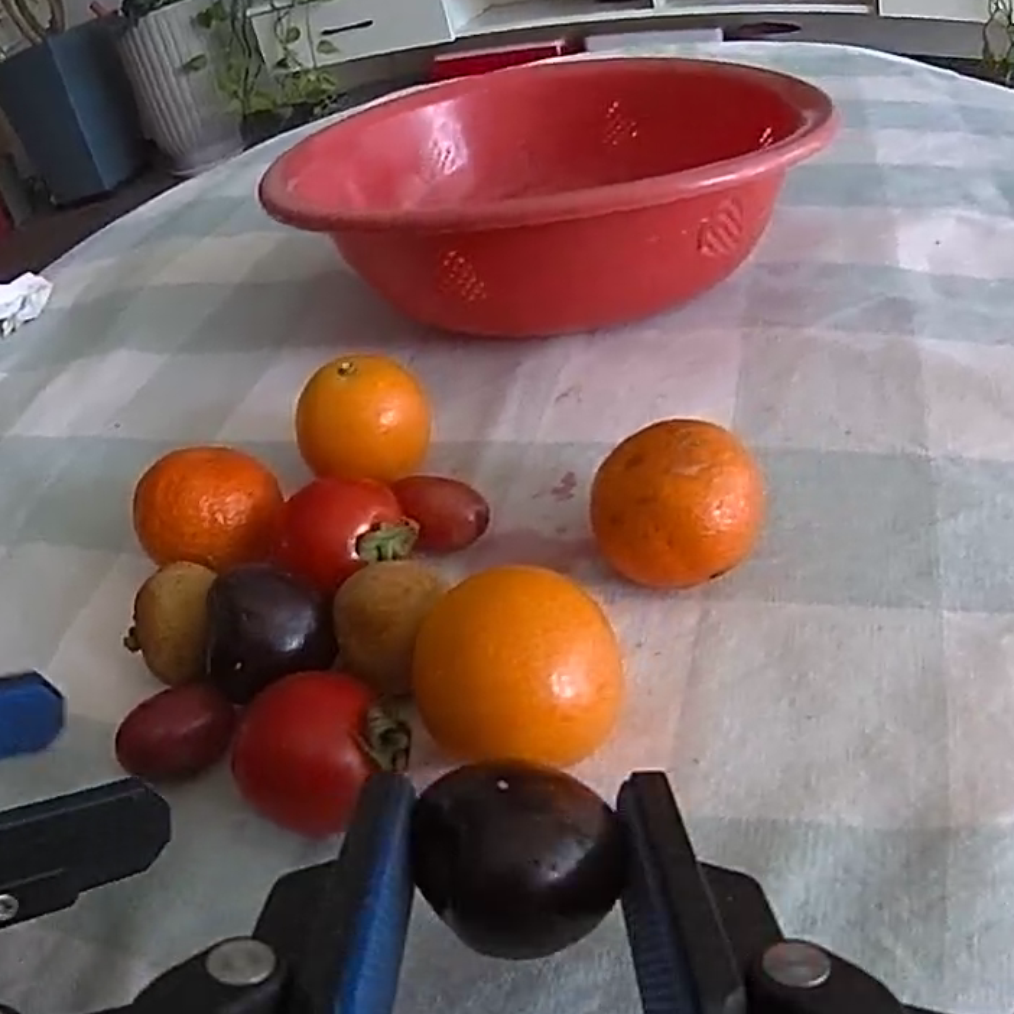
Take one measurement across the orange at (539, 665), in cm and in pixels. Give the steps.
True size ≈ 3.8 cm
Edge pixels: (413, 656), (622, 672)
Size in pixels = sqrt((622 - 413)^2 + (672 - 656)^2) = 210 px
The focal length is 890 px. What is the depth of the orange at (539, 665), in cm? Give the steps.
Distance = focal length * true size / size in pixels = 890 * 3.8 / 210 = 16.1 cm
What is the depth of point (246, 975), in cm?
7.5
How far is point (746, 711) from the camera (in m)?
0.169
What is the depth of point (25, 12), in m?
1.952
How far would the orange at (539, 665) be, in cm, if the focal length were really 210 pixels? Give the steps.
Distance = focal length * true size / size in pixels = 210 * 3.8 / 210 = 3.8 cm
